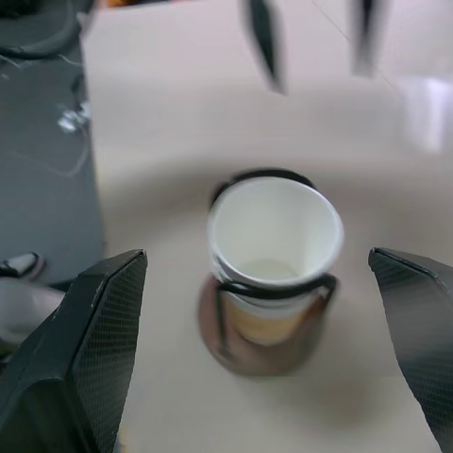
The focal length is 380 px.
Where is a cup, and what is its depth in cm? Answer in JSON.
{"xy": [276, 233], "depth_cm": 24.2}
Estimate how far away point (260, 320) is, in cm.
23.5
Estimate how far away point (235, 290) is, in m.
0.202
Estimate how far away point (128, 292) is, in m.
0.087
